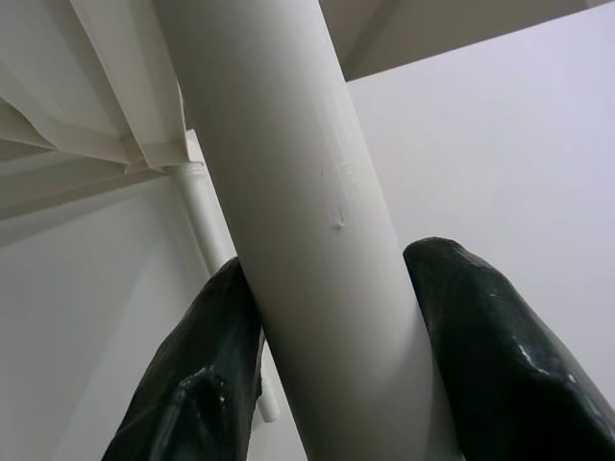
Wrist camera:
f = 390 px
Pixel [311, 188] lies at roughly 6.6 cm from the camera.
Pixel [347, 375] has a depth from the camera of 6.6 cm.
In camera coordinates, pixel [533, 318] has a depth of 6.0 cm.
